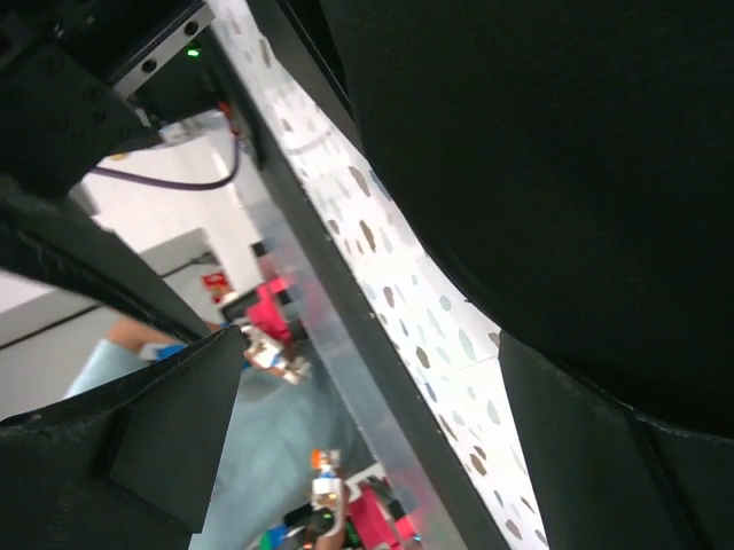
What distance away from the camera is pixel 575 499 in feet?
0.320

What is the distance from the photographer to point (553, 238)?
0.096m

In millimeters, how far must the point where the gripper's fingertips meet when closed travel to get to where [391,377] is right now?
211

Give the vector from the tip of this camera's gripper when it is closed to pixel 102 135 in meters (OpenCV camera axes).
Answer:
(-0.093, -0.069, 0.005)

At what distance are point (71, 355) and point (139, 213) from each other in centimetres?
93.5

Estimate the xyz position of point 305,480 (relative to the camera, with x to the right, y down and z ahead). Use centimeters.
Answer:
(-14.8, 41.7, 94.3)

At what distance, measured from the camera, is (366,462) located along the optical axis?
3.447 feet

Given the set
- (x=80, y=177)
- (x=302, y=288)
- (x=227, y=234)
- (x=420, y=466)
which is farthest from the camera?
(x=227, y=234)

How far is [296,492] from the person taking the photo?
36.82 inches

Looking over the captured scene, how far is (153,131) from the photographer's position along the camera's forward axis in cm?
39.0

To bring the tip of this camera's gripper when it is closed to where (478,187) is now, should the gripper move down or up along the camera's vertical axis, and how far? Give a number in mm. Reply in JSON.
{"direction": "up", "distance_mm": 40}

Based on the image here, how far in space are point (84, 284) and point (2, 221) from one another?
0.079ft

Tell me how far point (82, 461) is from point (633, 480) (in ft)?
0.291

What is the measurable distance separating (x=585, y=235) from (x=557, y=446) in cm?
5.1

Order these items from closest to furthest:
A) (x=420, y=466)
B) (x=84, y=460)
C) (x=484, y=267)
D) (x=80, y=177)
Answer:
(x=84, y=460), (x=484, y=267), (x=80, y=177), (x=420, y=466)

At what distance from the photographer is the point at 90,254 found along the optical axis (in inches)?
5.11

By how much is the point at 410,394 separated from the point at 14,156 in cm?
26.2

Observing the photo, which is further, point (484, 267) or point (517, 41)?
point (484, 267)

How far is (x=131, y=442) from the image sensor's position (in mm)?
82

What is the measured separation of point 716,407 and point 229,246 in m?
2.149

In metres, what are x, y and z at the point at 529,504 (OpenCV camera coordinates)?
(0.073, 0.107, 0.214)

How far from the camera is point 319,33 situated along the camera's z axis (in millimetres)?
123

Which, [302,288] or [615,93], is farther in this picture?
[302,288]

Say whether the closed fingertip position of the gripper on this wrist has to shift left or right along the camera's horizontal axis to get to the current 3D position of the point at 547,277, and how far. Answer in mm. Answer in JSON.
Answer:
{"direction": "right", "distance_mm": 41}

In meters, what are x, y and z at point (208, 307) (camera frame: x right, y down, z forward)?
(-0.848, 0.129, 2.274)

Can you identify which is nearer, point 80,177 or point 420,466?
point 80,177

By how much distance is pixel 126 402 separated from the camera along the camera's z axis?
8.4 centimetres
